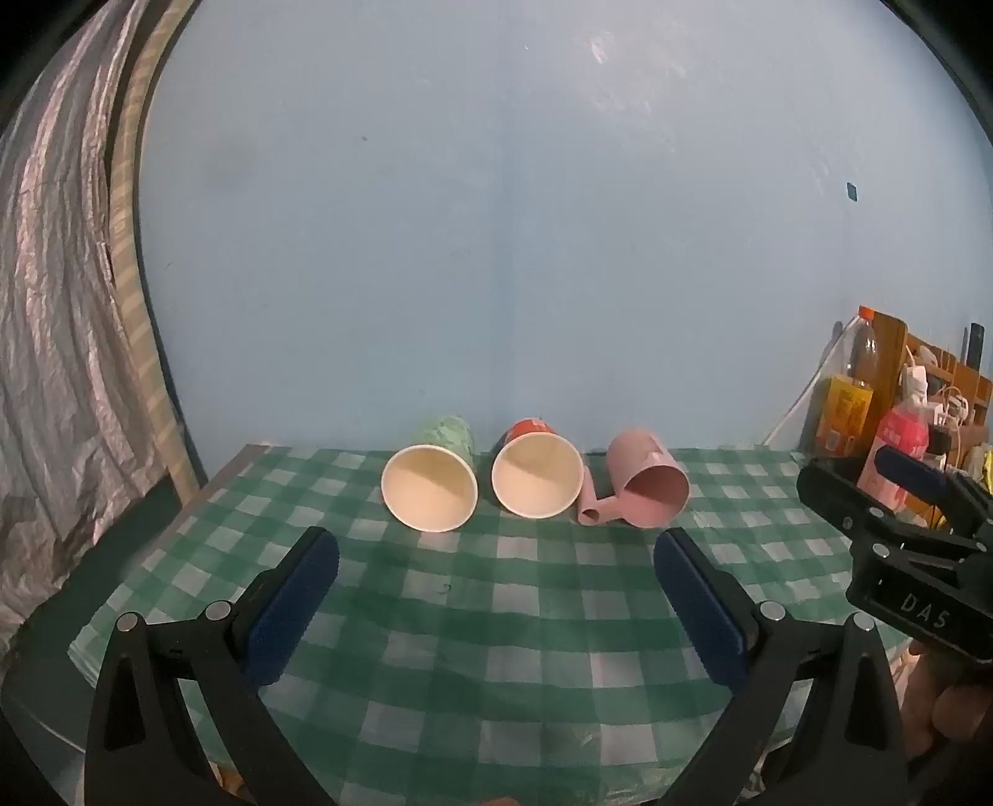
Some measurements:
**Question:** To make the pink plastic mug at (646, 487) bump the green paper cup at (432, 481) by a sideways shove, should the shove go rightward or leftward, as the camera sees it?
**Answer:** leftward

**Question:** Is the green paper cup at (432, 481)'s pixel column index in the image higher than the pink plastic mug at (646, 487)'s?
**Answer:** no

